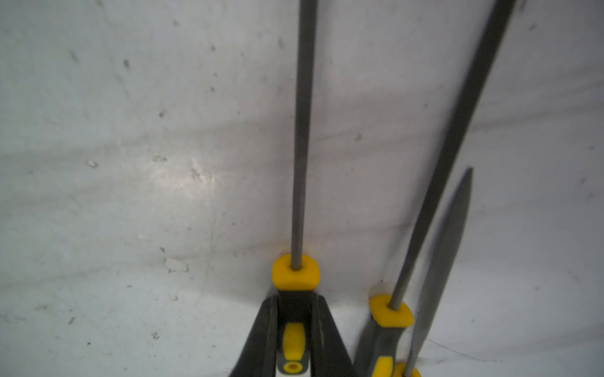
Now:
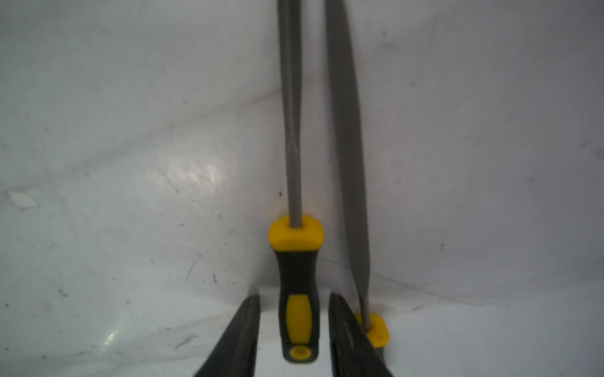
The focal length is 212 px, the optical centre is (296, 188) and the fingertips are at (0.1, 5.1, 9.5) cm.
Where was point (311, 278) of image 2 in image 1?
[396, 344]
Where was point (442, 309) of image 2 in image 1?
[458, 362]
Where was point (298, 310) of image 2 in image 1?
[383, 369]
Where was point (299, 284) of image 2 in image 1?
[388, 348]
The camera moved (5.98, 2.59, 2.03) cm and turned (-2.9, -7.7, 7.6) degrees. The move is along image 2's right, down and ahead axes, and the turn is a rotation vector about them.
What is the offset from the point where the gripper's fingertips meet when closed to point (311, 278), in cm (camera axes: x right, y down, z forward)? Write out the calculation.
Same point in image 1: (396, 344)
Lens distortion: small
Corrected for the turn = (396, 344) rotated by (2.9, 7.7, -7.6) degrees = (450, 323)
Disparity in x = 450 - 311 = 139 px
Pixels from centre = 450 - 296 = 154 px
Depth = (focal length * move right - pixels from centre * move ahead) / disparity = (212 * 5.98 - 154 * 2.03) / 139 = (1267.76 - 312.62) / 139 = 955.14 / 139 = 6.9 cm
Right of the camera ~ 0.5 cm
Down from the camera ~ 2.7 cm
Offset = (right, down, depth) - fingertips = (0.5, 2.7, 6.9) - (0.1, 5.1, 9.5) = (0.4, -2.4, -2.6) cm
Would the fingertips close on that exact spot? no
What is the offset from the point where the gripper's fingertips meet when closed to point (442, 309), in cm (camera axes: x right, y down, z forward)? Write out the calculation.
Same point in image 1: (458, 362)
Lens distortion: small
Corrected for the turn = (458, 362) rotated by (2.9, 7.7, -7.6) degrees = (525, 339)
Disparity in x = 525 - 442 = 83 px
Pixels from centre = 525 - 296 = 229 px
Depth = (focal length * move right - pixels from centre * move ahead) / disparity = (212 * 5.98 - 229 * 2.03) / 83 = (1267.76 - 464.87) / 83 = 802.89 / 83 = 9.7 cm
Right of the camera ~ 6.7 cm
Down from the camera ~ 5.2 cm
Offset = (right, down, depth) - fingertips = (6.7, 5.2, 9.7) - (0.1, 5.1, 9.5) = (6.6, 0.1, 0.2) cm
Would the fingertips close on that exact spot? no
